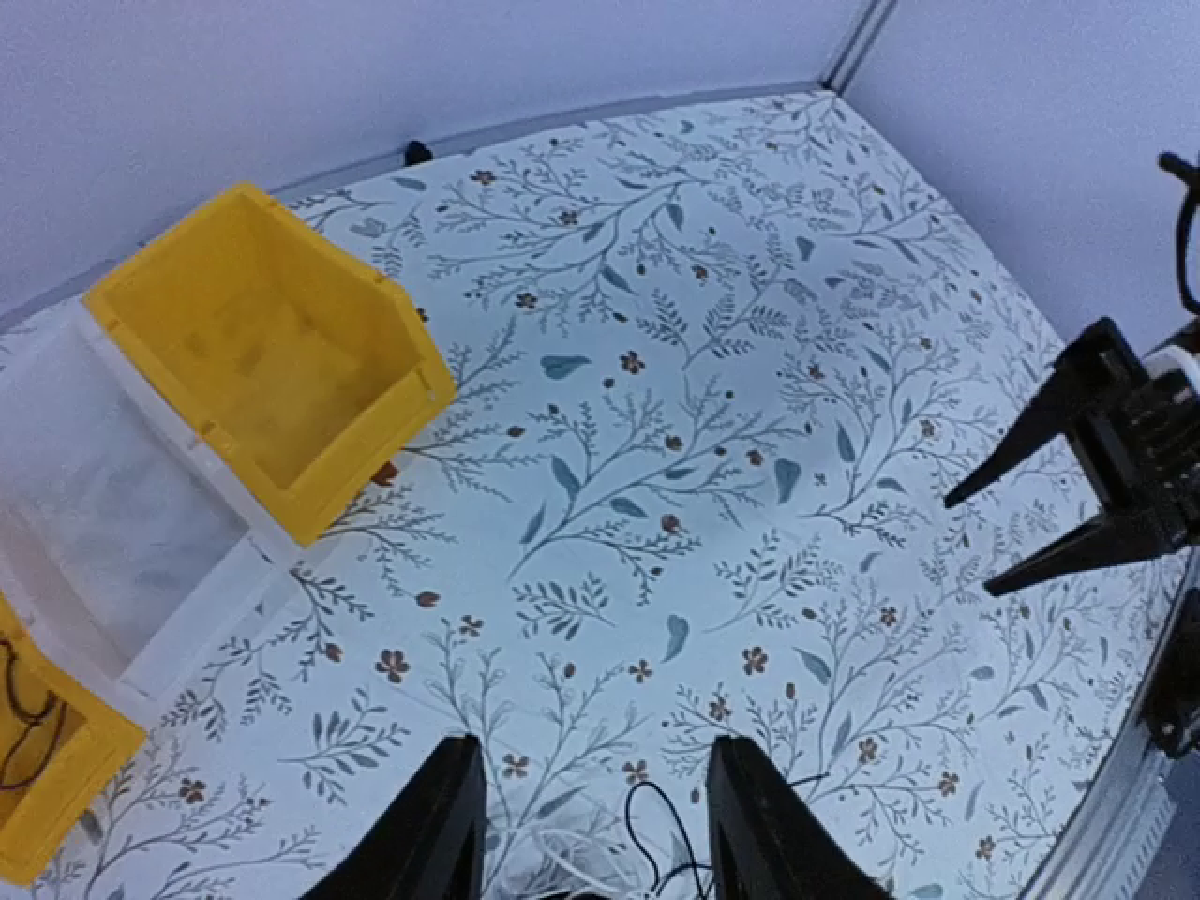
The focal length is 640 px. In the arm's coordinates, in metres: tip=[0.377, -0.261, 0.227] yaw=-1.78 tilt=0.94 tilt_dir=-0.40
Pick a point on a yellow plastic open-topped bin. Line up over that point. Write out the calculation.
Yellow plastic open-topped bin: at (285, 347)
Going straight down, the gripper lands at: (484, 746)
Gap right in the image ≈ -0.138 m
Gap up in the image ≈ 0.215 m
Image right, in the arm's axes = (cos(yaw), sin(yaw)) = (cos(-1.78), sin(-1.78)) = (-0.208, -0.978)
Image up, in the arm's axes = (-sin(yaw), cos(yaw)) = (0.978, -0.208)
Move = gap right · image right + gap up · image up = -0.138 · (-0.208, -0.978) + 0.215 · (0.978, -0.208) = (0.239, 0.090) m
New position = tip + move = (0.377, -0.261) + (0.239, 0.090) = (0.616, -0.171) m
Length of the move = √(0.239² + 0.090²) = 0.255 m
Lined up before moving (within 0.02 m)? 0.255 ≥ 0.02, so no
